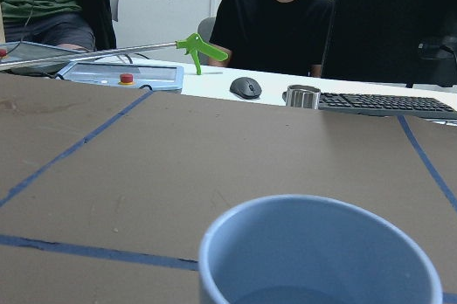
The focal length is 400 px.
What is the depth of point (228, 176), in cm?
40.8
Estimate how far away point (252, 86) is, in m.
1.050
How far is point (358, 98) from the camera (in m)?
1.073
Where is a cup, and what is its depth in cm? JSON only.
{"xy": [308, 274], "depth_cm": 17.9}
